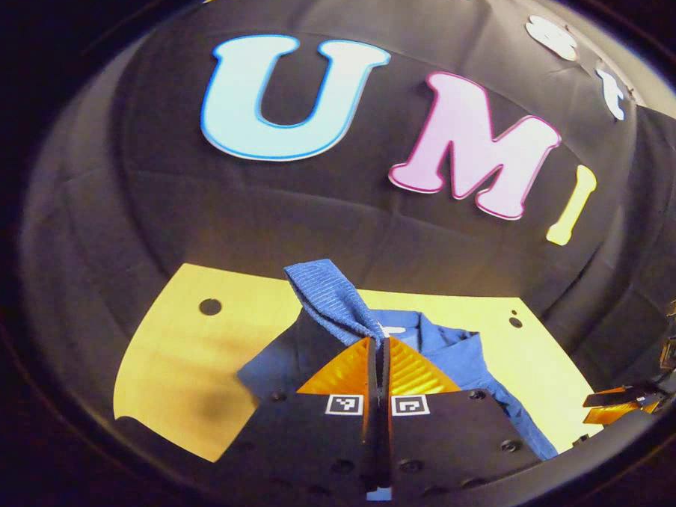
The distance from the camera to the surface at (175, 287) is 517 mm.
From the viewpoint of this photo, the cuff at (332, 297) is 169 mm away.
The surface at (348, 403) appears at a camera distance of 71 mm.
Judging by eye, the surface at (485, 205) is 455 mm from the camera.
